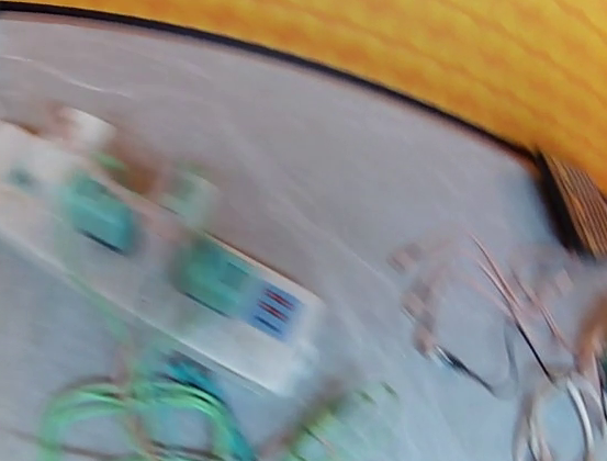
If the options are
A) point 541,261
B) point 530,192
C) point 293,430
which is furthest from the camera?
point 530,192

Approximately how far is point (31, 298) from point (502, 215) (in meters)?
0.471

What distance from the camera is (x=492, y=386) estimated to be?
1.237 ft

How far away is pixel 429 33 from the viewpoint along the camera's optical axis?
46.4 cm

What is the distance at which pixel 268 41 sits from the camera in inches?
19.30

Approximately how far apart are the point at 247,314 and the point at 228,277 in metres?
0.053

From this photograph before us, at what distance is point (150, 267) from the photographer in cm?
28.6

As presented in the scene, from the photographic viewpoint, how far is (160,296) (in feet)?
0.939

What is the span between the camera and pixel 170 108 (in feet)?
1.321

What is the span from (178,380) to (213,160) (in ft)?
0.616

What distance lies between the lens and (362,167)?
0.445 metres

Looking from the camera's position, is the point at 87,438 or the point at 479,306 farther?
the point at 479,306

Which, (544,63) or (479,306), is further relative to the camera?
(544,63)

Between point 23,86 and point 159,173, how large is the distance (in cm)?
17.7

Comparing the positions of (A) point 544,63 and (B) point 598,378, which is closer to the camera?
(B) point 598,378

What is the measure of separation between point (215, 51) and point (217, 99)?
8.0 cm

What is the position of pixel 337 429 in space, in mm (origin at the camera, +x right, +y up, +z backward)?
(25, -143, -313)

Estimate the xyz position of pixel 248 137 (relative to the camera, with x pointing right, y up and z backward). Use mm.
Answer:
(-49, 85, -415)

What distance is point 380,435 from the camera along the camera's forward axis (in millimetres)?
322

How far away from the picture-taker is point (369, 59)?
50.6cm

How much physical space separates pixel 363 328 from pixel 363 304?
0.021m

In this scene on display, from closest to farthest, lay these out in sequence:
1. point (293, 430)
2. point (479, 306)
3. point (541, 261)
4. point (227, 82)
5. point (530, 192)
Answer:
point (293, 430)
point (479, 306)
point (227, 82)
point (541, 261)
point (530, 192)

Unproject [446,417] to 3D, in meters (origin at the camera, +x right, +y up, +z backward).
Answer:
(0.119, -0.152, -0.347)
